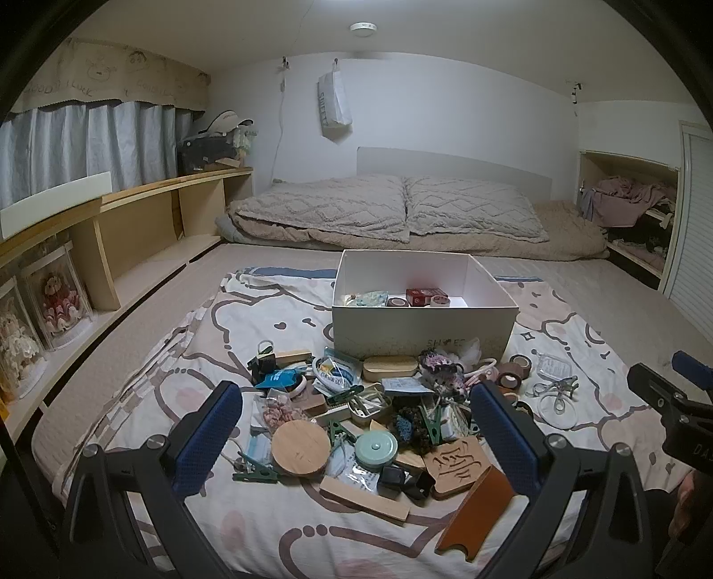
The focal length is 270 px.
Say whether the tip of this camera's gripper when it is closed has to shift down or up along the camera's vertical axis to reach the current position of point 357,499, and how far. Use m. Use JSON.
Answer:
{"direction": "down", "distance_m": 0.162}

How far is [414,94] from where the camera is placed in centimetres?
104.1

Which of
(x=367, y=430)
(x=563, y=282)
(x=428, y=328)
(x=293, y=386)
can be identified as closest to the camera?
(x=367, y=430)

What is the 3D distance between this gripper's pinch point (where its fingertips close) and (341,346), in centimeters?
29.8

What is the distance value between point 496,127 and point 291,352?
58.43 inches

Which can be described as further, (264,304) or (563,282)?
(563,282)

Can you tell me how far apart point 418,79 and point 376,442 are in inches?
59.18

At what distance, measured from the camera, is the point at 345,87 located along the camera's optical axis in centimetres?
103.8

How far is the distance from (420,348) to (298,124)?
1281 millimetres

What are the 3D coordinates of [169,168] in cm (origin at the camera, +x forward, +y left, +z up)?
(94.4, 86.1, 63.7)

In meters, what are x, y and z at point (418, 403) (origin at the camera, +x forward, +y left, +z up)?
(0.317, -0.079, -0.122)

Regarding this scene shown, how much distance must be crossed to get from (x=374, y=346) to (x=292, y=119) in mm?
1277

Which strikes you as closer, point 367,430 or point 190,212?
point 367,430

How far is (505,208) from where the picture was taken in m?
1.035

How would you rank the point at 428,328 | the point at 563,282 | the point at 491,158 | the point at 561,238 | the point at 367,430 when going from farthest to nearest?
the point at 491,158 → the point at 561,238 → the point at 563,282 → the point at 428,328 → the point at 367,430

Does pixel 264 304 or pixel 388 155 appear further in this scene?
pixel 388 155

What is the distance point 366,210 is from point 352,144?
1.533ft

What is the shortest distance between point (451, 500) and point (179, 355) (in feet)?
1.528

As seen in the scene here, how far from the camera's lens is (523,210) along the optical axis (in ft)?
3.403

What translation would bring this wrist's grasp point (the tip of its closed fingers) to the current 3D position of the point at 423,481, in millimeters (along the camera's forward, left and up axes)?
(104, -72, -148)

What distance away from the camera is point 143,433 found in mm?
252

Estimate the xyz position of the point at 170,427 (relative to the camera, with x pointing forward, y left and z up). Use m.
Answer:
(0.277, 0.244, -0.162)

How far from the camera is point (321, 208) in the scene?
1023mm

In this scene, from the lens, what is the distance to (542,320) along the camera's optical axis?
0.542 metres

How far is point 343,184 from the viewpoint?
1.139m

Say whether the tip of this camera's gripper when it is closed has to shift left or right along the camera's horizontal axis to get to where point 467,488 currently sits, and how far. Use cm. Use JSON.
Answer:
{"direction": "right", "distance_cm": 12.6}

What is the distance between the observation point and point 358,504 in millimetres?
222
